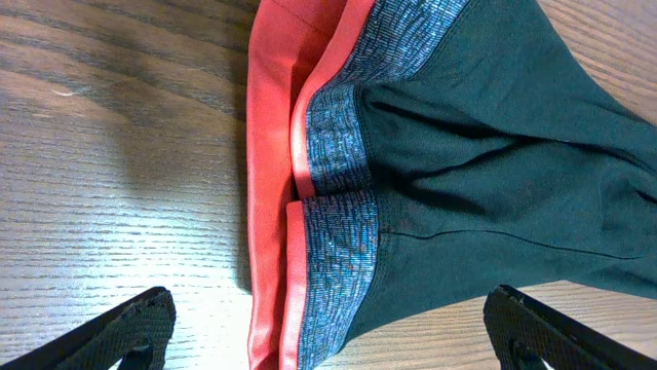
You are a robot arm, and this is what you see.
Query: How far should you strafe to line up with the black fabric near x=511, y=155? Use a full sentence.
Result: The left/right displacement of the black fabric near x=511, y=155 relative to the tool tip is 4.9 inches to the right.
Query: Looking at this photo, what's the depth of the black fabric near x=511, y=155? Use a full sentence.
Result: In camera coordinates, the black fabric near x=511, y=155 has a depth of 8.9 inches.
